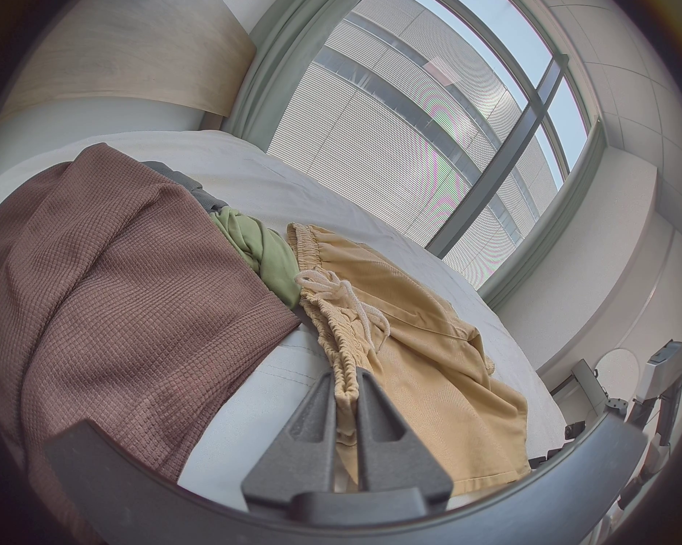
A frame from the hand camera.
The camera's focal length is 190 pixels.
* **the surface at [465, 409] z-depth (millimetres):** 160
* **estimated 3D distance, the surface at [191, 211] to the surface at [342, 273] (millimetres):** 165
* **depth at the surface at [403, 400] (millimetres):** 147
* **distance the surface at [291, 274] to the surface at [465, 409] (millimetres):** 244
